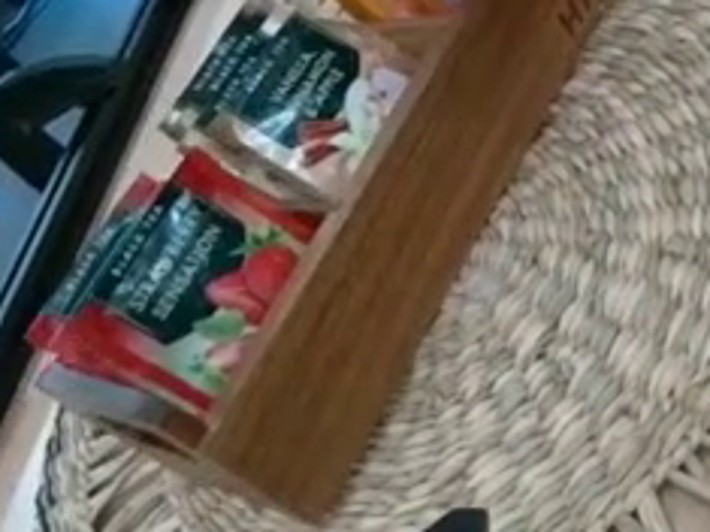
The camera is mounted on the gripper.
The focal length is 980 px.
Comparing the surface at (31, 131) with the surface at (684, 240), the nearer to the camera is the surface at (684, 240).
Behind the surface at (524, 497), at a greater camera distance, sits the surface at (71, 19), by 321.2cm.
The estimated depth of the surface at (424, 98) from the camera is 30.9cm.
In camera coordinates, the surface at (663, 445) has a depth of 23.7cm.
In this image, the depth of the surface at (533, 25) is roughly 33.6cm.
